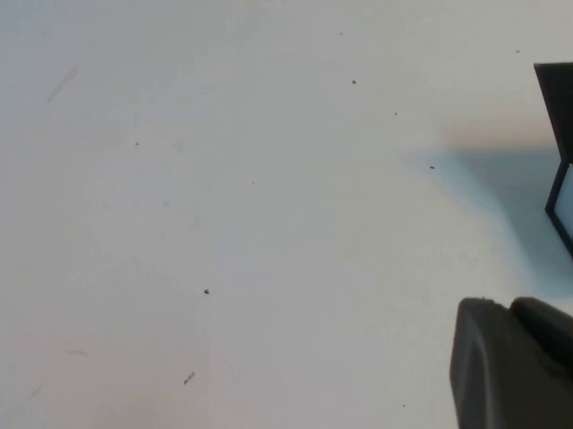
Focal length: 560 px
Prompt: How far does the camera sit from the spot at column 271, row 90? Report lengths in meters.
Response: 0.450 meters

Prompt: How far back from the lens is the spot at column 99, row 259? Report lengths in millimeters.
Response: 313 millimeters

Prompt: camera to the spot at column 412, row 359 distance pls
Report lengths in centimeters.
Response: 24.7 centimeters

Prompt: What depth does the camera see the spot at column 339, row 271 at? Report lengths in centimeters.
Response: 29.3 centimeters

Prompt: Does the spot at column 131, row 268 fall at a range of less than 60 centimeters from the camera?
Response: yes

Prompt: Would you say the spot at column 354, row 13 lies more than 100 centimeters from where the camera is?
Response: no

